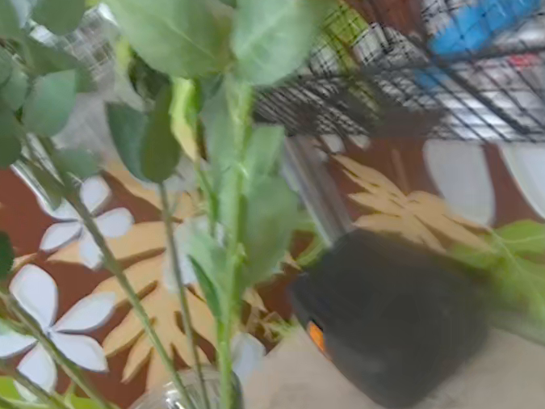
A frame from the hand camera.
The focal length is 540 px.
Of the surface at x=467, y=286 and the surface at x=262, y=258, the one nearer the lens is the surface at x=262, y=258.
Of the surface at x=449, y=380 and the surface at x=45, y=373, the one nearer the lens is the surface at x=449, y=380.
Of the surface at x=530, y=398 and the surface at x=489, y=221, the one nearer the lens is the surface at x=530, y=398.
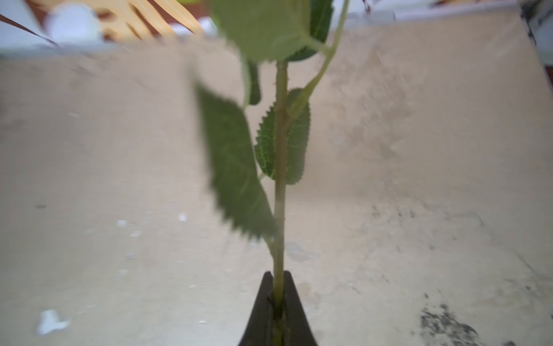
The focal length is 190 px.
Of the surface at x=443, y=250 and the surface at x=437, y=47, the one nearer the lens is the surface at x=443, y=250.
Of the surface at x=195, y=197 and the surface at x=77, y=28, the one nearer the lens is the surface at x=195, y=197.
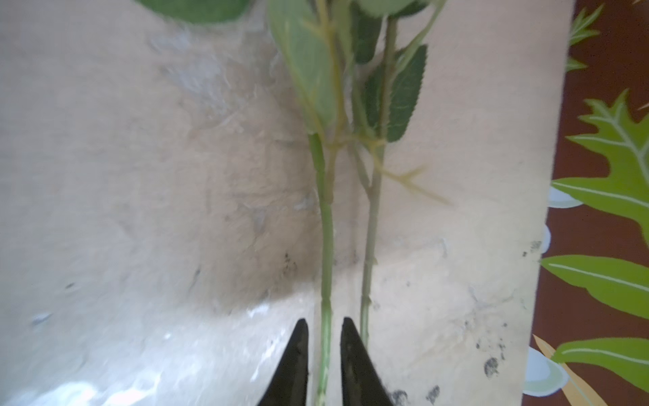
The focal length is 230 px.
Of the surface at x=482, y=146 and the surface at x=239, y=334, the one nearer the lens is the surface at x=239, y=334.
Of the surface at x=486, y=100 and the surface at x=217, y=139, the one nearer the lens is the surface at x=217, y=139.
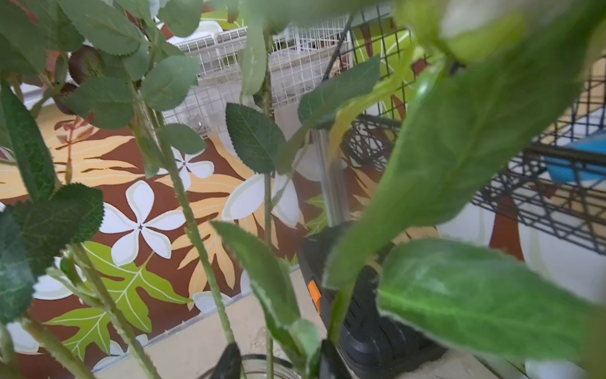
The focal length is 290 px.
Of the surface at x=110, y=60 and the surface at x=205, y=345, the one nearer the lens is the surface at x=110, y=60.
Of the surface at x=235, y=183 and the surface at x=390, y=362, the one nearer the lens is the surface at x=390, y=362.
